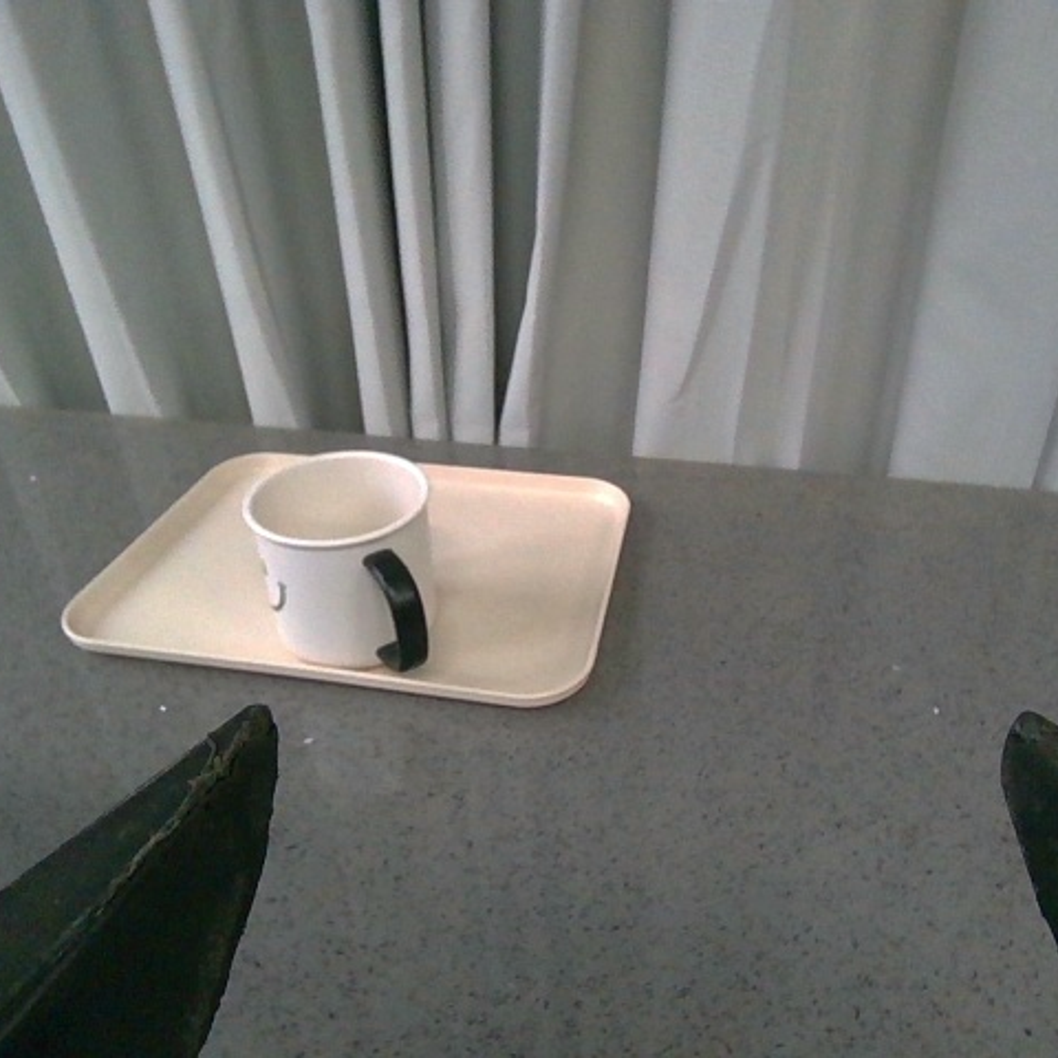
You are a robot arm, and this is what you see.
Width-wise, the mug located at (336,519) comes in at 82 mm.
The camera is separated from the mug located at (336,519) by 505 mm.
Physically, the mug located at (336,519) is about 119 mm in length.
